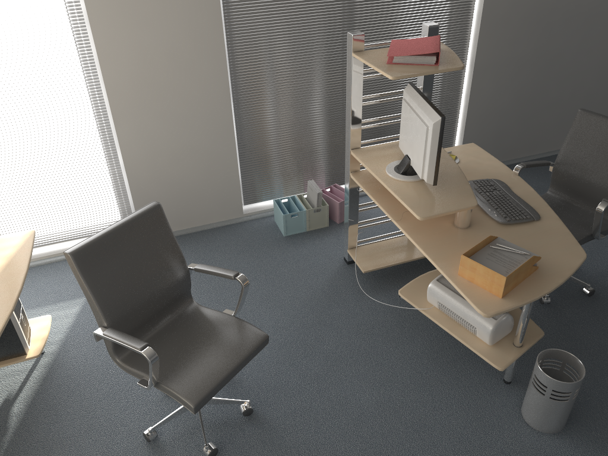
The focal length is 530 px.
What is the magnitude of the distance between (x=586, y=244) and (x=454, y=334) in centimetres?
172

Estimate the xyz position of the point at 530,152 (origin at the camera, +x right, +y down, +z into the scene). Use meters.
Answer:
(2.13, -0.71, 4.96)

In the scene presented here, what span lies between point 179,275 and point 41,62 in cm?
174

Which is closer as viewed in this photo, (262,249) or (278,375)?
(278,375)

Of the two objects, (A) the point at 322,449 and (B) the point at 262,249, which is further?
(B) the point at 262,249

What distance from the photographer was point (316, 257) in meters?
3.79

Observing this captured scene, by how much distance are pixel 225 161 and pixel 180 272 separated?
156cm

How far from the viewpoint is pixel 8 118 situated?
3322mm

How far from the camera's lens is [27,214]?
3688 mm

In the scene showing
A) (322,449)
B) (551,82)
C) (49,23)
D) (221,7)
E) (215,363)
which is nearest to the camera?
(215,363)

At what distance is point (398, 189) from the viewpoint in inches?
110

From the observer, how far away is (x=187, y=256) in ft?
12.6

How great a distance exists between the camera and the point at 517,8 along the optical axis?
409cm

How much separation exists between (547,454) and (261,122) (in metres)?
2.77

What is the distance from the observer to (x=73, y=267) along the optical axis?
215cm

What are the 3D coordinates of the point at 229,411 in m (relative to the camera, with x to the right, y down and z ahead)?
(-0.38, 0.95, 2.71)

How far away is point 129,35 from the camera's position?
325 centimetres

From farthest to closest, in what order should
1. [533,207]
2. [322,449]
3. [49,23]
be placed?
[49,23] → [533,207] → [322,449]

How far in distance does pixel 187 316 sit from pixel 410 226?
1.23 meters

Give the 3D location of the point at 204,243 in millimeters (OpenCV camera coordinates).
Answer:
(-751, 119, 3975)

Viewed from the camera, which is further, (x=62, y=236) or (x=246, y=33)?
(x=62, y=236)

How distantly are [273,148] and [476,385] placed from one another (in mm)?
2250

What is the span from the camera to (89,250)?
218cm
